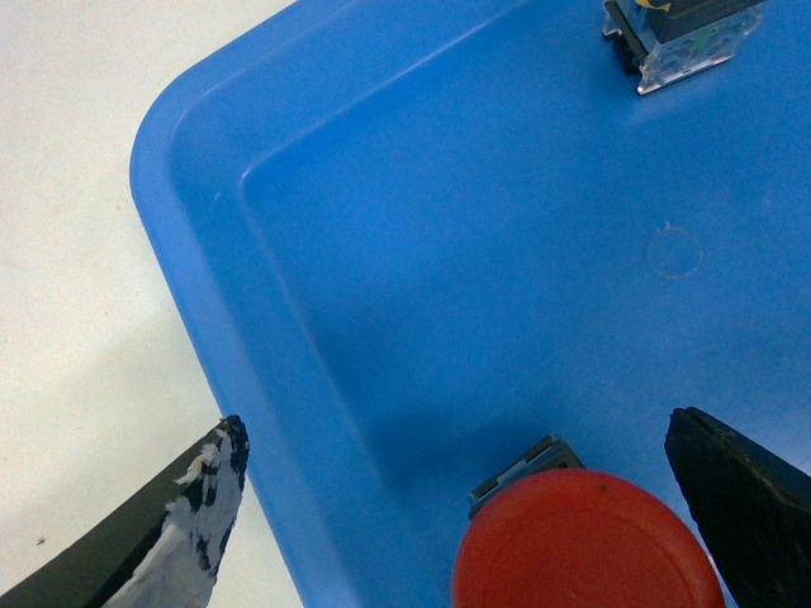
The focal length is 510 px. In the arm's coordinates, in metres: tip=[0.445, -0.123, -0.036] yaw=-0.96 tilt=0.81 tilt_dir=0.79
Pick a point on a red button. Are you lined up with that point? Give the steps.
Red button: at (578, 541)
Spot straight below the gripper: (480, 438)
Gap right in the image ≈ 0.019 m
Gap up in the image ≈ -0.015 m
Image right, in the arm's axes = (cos(yaw), sin(yaw)) = (cos(-0.96), sin(-0.96)) = (0.574, -0.819)
Image up, in the arm's axes = (-sin(yaw), cos(yaw)) = (0.819, 0.574)
Move = gap right × image right + gap up × image up = 0.019 × (0.574, -0.819) + (-0.015) × (0.819, 0.574) = (-0.001, -0.024) m
Target = tip + move = (0.445, -0.123) + (-0.001, -0.024) = (0.444, -0.147) m
Length of the move = √((-0.001)² + (-0.024)²) = 0.024 m
Lined up (within 0.02 m)? 0.024 ≥ 0.02, so no
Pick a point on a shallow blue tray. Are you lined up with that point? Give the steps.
Shallow blue tray: at (380, 227)
Spot straight below the gripper: (480, 438)
Gap right in the image ≈ -0.028 m
Gap up in the image ≈ 0.068 m
Image right, in the arm's axes = (cos(yaw), sin(yaw)) = (cos(-0.96), sin(-0.96)) = (0.574, -0.819)
Image up, in the arm's axes = (-sin(yaw), cos(yaw)) = (0.819, 0.574)
Move = gap right × image right + gap up × image up = -0.028 × (0.574, -0.819) + 0.068 × (0.819, 0.574) = (0.040, 0.062) m
Target = tip + move = (0.445, -0.123) + (0.040, 0.062) = (0.485, -0.061) m
Length of the move = √(0.040² + 0.062²) = 0.074 m
Lined up (within 0.02 m)? 0.074 ≥ 0.02, so no
